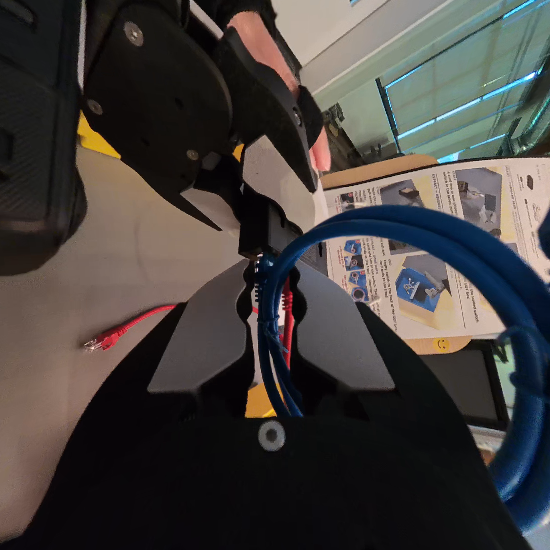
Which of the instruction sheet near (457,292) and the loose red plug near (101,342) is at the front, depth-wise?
The loose red plug is nearer.

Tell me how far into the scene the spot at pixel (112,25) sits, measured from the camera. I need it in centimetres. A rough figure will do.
8 cm.

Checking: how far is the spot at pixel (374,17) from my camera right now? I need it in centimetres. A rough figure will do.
The camera is 246 cm from the spot at pixel (374,17).

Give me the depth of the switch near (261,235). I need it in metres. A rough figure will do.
The depth is 0.13 m.

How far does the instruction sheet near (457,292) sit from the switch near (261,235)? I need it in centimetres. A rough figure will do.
Somewhere around 39 cm.

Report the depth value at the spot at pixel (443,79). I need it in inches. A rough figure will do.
The camera is 139 in from the spot at pixel (443,79).

